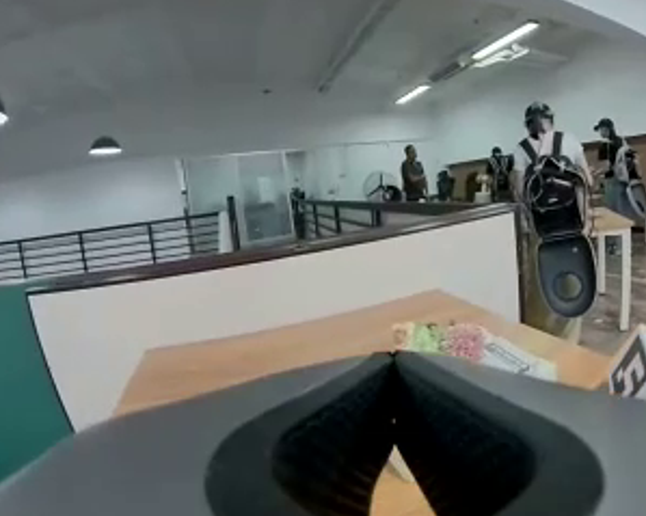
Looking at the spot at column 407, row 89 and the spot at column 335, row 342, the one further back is the spot at column 407, row 89.
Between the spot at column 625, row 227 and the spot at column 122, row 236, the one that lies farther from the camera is the spot at column 122, row 236.
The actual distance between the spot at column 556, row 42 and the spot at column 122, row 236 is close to 7.74 meters.
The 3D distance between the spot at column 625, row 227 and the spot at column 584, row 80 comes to 3.46 meters.
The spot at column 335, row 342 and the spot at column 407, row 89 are 5.10 meters apart.
